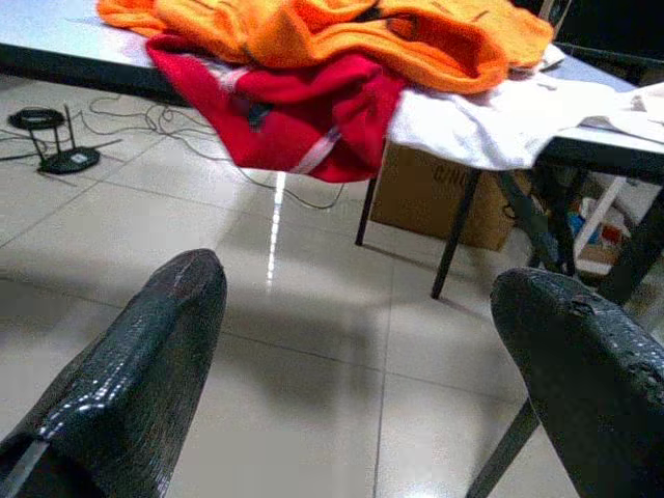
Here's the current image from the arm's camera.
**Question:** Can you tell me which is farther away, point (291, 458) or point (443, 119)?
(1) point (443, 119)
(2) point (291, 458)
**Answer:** (2)

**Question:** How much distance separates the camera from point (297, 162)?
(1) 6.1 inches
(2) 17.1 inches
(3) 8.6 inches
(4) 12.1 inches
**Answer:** (4)

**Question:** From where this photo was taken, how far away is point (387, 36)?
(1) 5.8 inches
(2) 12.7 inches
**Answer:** (2)

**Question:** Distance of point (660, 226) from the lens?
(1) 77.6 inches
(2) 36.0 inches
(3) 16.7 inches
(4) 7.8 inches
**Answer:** (3)

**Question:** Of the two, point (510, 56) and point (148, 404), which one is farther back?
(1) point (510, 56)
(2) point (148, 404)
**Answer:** (1)

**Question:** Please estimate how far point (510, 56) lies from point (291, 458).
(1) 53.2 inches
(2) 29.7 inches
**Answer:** (2)

